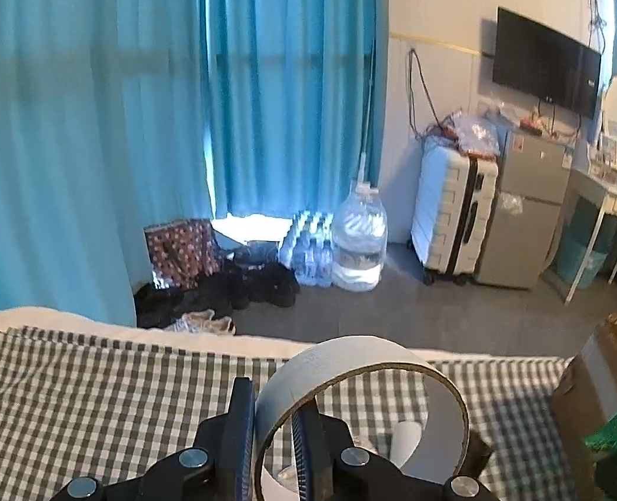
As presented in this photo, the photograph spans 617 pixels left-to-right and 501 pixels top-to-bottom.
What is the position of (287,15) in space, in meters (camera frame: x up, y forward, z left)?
(1.230, 1.595, 0.070)

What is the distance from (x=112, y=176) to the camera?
1.064m

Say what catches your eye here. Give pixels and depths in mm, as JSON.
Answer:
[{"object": "tape roll", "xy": [442, 399], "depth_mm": 121}]

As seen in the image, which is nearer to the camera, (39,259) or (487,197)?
(39,259)

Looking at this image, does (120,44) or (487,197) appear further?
(487,197)

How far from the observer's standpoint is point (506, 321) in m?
1.495

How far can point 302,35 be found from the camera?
164.2 cm

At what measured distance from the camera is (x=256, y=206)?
2.097m

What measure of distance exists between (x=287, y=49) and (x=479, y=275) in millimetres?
1503

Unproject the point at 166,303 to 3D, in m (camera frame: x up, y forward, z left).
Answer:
(-0.202, 1.330, 0.553)

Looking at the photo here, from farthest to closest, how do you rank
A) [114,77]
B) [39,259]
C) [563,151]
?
[563,151] > [114,77] > [39,259]

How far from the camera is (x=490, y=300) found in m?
1.627

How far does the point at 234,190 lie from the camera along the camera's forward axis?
6.631 ft

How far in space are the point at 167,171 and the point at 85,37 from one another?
850 millimetres

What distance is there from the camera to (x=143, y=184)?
136.2cm

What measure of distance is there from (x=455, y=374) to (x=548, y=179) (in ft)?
4.880

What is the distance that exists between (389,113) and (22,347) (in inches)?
71.17

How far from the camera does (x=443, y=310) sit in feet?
5.041
